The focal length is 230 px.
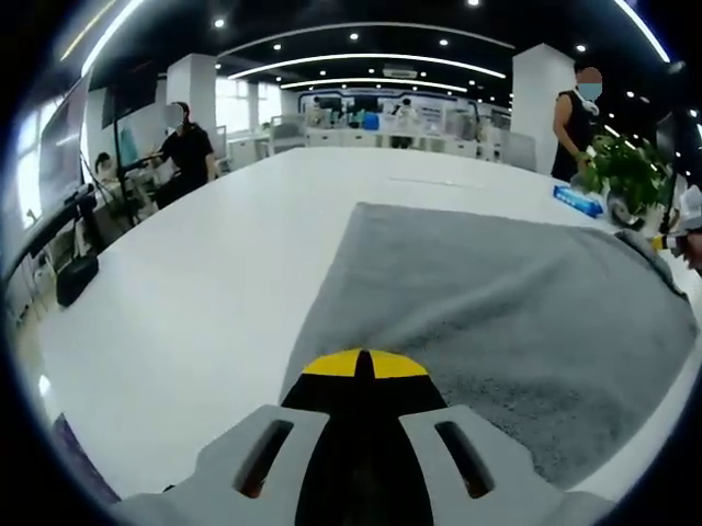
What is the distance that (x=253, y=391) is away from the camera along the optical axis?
0.100m

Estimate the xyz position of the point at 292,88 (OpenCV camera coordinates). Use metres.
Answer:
(-1.893, -4.622, 5.058)

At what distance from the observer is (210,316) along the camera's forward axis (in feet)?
0.472

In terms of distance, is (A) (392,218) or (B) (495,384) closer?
(B) (495,384)

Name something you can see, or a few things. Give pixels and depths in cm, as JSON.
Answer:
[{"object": "white table", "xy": [199, 284], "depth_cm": 17.3}, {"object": "grey towel", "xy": [499, 308], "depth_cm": 15.4}]

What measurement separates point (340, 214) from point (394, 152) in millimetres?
661

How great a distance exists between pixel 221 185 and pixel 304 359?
52.7cm

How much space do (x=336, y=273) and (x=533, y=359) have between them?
168 mm

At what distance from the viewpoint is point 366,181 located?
450 mm

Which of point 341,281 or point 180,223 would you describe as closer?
point 341,281

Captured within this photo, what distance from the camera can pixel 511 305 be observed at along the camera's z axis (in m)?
0.156

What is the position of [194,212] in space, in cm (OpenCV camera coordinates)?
(-29.7, -7.6, 33.5)

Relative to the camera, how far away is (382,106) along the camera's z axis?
15.393 feet

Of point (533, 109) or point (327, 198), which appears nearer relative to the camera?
point (327, 198)

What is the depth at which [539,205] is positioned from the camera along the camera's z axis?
401 millimetres

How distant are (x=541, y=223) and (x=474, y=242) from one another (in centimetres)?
20.2

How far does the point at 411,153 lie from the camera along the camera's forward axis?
84.6 centimetres

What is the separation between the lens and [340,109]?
15.401ft
